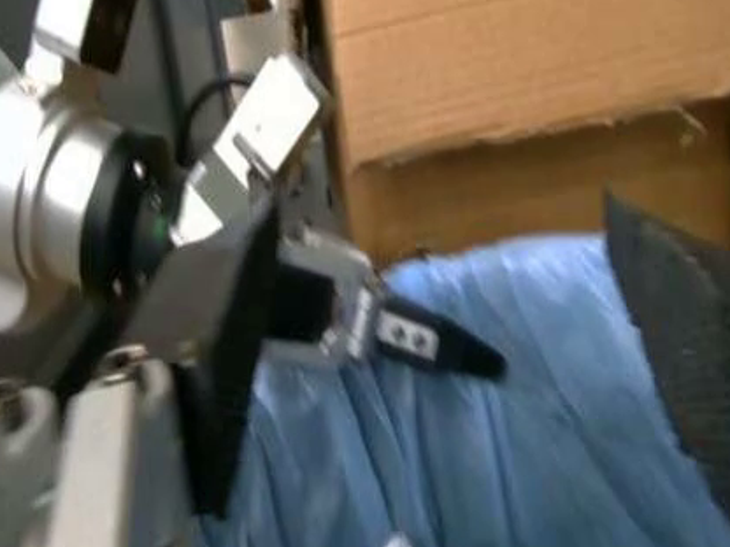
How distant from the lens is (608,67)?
387 millimetres

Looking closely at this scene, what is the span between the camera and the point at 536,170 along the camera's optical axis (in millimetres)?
465

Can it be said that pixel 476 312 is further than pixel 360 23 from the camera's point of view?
No

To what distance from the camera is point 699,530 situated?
25.1 centimetres

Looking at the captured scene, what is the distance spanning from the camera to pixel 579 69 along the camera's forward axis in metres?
0.388

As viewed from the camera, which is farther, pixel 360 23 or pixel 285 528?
pixel 360 23

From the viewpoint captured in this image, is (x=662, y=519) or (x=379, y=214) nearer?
(x=662, y=519)

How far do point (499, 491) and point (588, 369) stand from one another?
6.1cm

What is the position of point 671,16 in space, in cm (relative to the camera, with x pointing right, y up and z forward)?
(21.5, 13.5, 38.5)

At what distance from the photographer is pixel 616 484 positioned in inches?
10.23

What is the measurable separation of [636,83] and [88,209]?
1.140ft

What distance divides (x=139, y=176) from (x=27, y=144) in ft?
0.151

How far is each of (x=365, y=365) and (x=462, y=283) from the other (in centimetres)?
5.5

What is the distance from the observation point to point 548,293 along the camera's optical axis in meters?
0.259

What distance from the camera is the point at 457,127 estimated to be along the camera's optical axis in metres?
0.391

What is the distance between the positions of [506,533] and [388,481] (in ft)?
0.195

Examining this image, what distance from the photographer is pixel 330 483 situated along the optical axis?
0.263m

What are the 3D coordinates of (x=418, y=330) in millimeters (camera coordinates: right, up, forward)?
(25, -19, 261)

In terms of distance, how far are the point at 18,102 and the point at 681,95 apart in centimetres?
40.0

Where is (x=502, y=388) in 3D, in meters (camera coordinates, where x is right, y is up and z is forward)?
(0.066, -0.041, 0.273)

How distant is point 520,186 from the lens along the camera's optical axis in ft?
1.535
